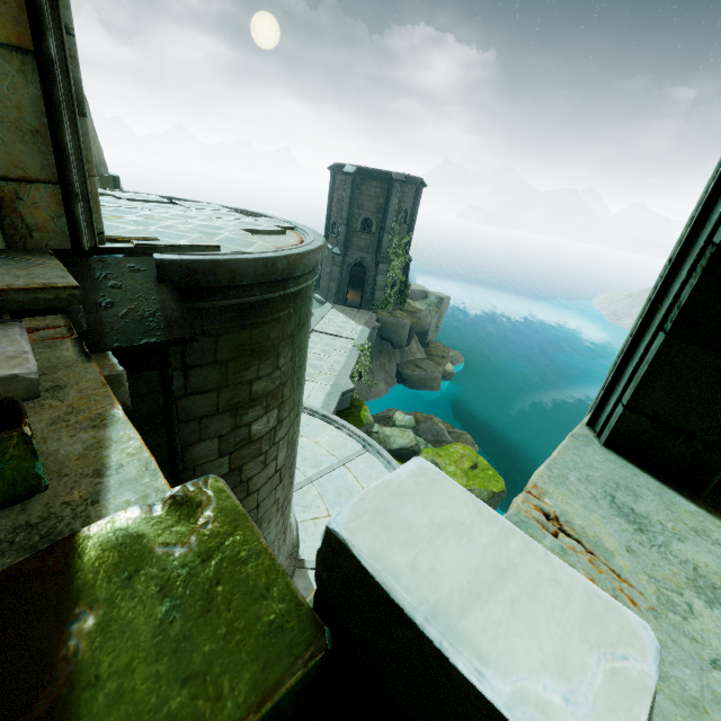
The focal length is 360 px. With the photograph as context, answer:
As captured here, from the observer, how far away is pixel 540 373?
154 feet

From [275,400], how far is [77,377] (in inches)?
147

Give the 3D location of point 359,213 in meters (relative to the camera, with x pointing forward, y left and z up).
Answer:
(25.98, 0.04, 10.60)

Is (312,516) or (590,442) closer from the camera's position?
(590,442)

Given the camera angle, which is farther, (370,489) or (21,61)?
(21,61)

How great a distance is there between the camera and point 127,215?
5055mm

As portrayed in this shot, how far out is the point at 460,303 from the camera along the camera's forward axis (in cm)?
7350

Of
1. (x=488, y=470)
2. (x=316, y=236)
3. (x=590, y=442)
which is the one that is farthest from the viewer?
(x=488, y=470)

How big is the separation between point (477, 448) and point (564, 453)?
70.9 feet

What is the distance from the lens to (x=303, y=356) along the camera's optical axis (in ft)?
21.0

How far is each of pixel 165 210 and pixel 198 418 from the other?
3810mm

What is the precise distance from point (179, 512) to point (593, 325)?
7037 centimetres

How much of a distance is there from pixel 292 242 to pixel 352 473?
888 centimetres

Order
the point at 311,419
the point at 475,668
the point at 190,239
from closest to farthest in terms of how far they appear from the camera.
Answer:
the point at 475,668 → the point at 190,239 → the point at 311,419

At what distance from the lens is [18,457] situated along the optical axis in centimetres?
122

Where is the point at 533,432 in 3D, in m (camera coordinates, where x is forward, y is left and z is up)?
(39.00, -18.71, -7.74)

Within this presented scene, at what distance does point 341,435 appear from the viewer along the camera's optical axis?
14.2 m

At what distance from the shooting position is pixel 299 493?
11289 mm

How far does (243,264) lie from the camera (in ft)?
13.2

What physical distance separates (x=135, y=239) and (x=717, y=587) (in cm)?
484

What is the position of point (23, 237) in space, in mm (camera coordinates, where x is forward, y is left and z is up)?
(2641, 2471, 904)

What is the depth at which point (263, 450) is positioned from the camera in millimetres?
5871

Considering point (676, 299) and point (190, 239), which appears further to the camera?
point (190, 239)
